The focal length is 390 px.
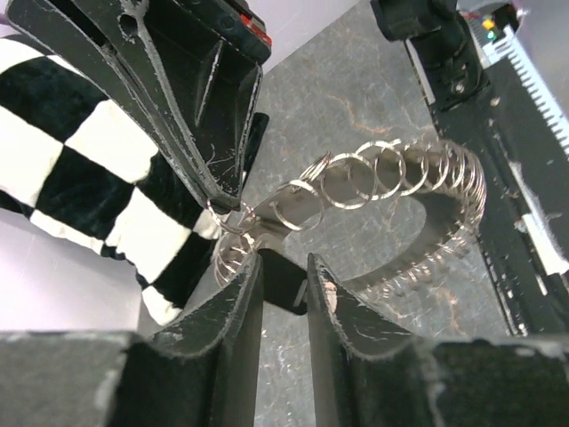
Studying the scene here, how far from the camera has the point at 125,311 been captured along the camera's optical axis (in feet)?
2.821

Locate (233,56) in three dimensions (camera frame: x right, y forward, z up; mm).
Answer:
(-25, 185, 76)

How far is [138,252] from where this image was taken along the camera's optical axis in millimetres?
709

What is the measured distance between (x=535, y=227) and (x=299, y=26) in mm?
638

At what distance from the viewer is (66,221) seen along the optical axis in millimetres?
720

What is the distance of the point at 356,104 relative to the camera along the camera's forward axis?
0.648m

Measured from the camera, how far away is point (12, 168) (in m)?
0.670

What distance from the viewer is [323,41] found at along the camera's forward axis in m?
0.783

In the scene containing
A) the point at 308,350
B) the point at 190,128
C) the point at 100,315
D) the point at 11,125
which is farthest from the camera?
the point at 100,315

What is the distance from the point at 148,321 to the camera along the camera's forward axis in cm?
80.8

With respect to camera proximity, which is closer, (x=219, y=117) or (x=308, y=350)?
(x=219, y=117)

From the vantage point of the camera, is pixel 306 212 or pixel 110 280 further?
pixel 110 280

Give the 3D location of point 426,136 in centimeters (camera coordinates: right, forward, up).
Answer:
(19.7, 53.1, 10.7)

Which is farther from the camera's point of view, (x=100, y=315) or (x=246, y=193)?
(x=100, y=315)

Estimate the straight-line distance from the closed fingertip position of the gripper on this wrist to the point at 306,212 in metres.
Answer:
0.024

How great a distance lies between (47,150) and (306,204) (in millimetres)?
672

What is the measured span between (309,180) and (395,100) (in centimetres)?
49.3

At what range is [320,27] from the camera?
2.686 feet

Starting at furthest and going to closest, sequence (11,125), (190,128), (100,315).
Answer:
(100,315) > (11,125) > (190,128)

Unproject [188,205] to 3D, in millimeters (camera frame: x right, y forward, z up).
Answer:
(-172, 687, 15)

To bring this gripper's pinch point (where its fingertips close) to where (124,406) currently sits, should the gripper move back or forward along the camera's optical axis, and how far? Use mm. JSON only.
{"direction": "back", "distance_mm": 117}

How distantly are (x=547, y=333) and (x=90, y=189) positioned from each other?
27.63 inches

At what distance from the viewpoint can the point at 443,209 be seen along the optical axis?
181mm

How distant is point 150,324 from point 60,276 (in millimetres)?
207

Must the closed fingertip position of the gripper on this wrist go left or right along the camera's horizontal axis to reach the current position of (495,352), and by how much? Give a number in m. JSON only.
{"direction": "right", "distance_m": 0.019}

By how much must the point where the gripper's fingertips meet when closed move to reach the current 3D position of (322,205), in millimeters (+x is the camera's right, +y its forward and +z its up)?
(16, 10, 22)

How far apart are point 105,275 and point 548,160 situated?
0.842 metres
